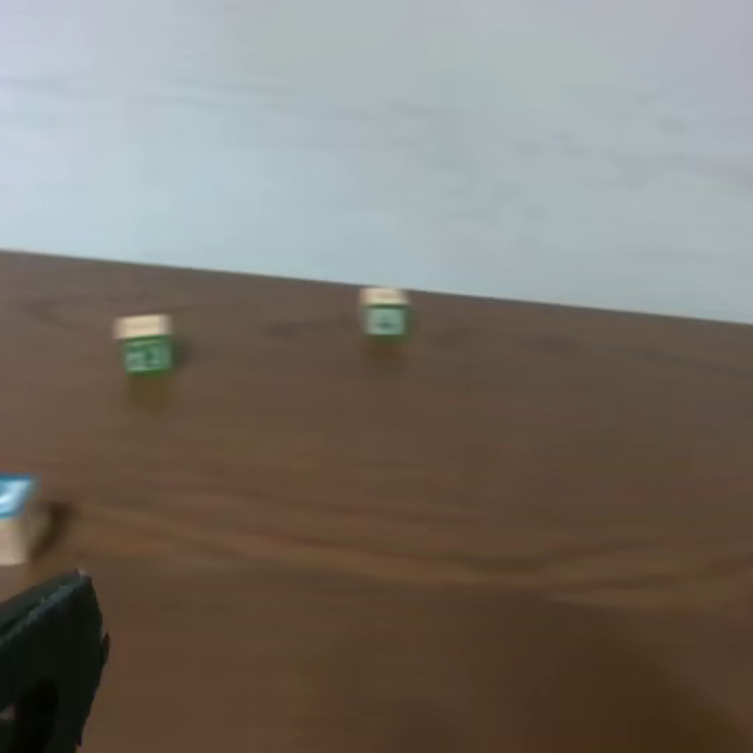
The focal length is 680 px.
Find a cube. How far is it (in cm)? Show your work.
Pixel: (141, 331)
Endpoints: (144, 316), (144, 373)
Apparent size = 373 − 316 = 57 px
Real size ≈ 3.9 cm
Distance from the camera = focal length × real size ÷ apparent size = 680 × 3.9 ÷ 57 = 46.5 cm
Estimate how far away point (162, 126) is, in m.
0.592
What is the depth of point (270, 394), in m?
0.462
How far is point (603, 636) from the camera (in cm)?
31.3
